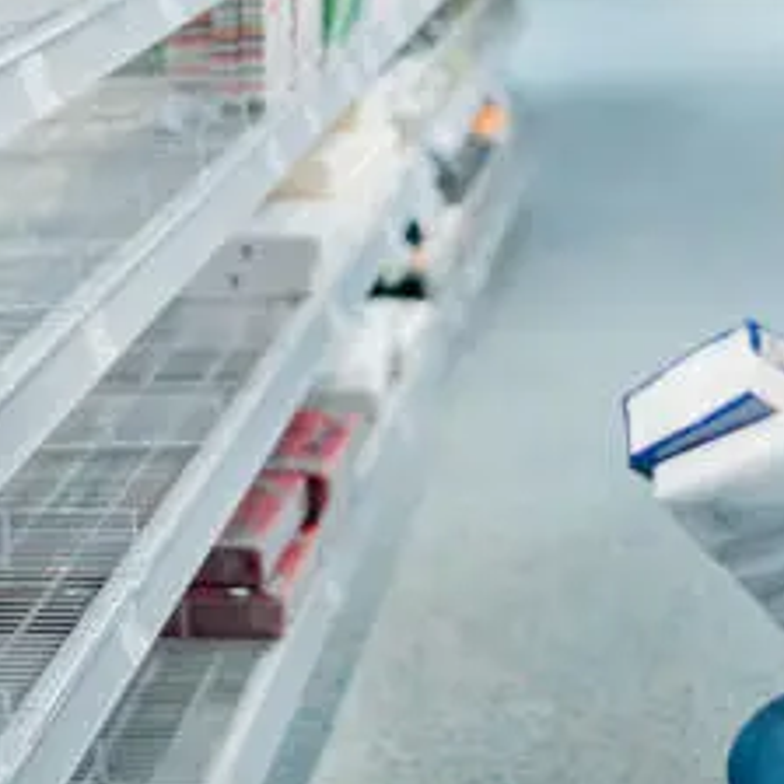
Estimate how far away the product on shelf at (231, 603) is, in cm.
293.9
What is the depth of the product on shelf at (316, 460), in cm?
338.1
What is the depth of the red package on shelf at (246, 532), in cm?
298.4
